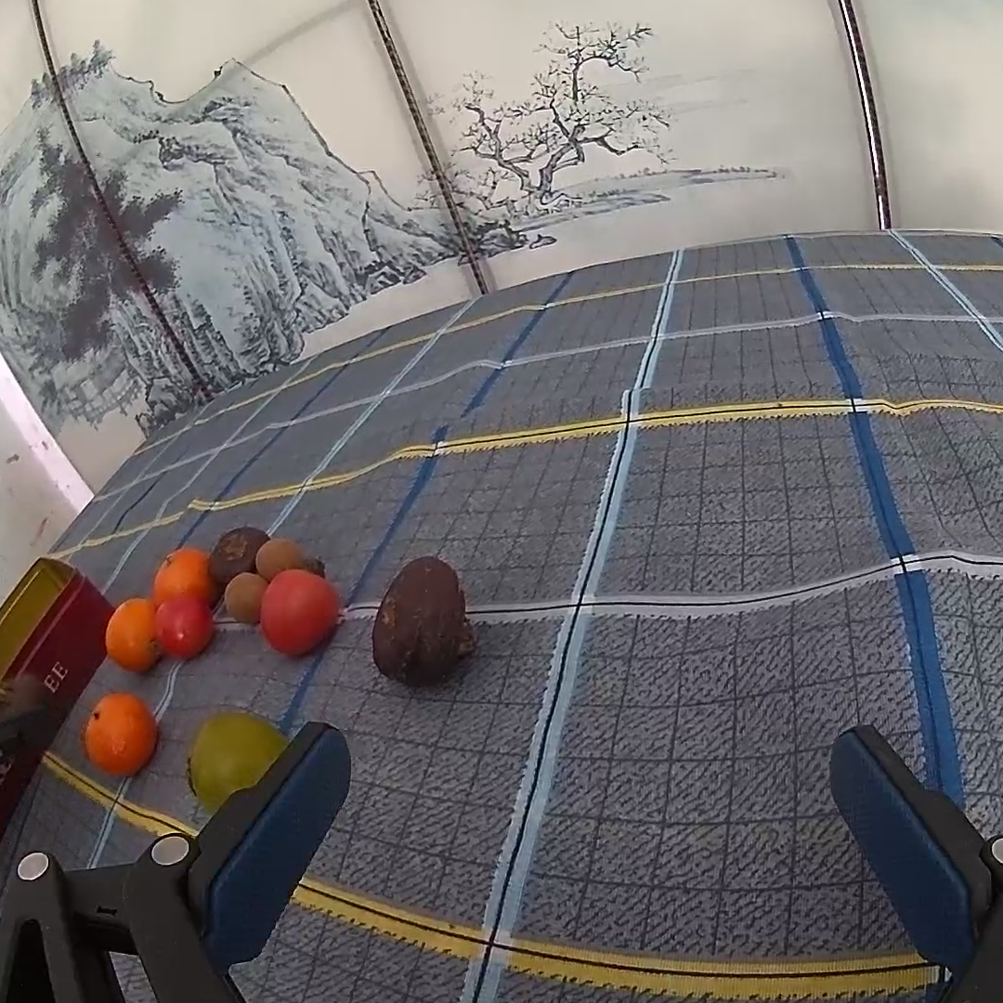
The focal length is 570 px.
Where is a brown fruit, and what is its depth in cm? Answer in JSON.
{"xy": [423, 632], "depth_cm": 16.8}
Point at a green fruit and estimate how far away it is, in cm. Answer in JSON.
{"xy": [237, 745], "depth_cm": 14.6}
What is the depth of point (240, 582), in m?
0.230
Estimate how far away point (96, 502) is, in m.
0.546
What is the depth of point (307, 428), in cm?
40.0
